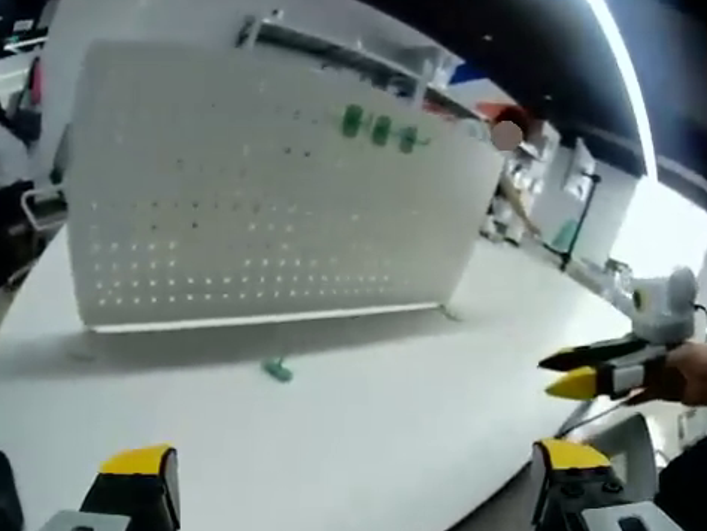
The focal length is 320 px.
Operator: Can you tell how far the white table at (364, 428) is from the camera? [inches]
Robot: 13.3 in.
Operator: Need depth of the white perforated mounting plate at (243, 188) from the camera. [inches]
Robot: 14.5 in.
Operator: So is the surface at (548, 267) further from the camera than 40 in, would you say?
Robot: Yes.
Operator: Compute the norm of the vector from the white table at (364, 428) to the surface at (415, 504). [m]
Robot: 0.112 m.
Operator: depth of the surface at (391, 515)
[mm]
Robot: 236 mm.
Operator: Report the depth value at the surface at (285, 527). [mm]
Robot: 202 mm.
